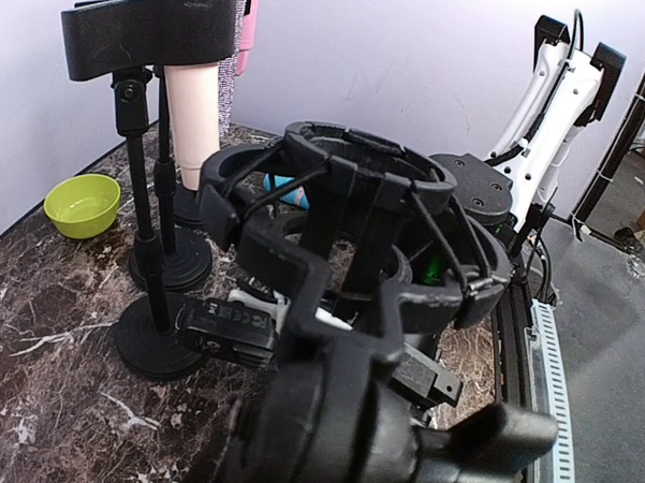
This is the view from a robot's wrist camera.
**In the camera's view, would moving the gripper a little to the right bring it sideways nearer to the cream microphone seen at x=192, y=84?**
no

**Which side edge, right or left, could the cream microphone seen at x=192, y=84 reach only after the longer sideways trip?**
right

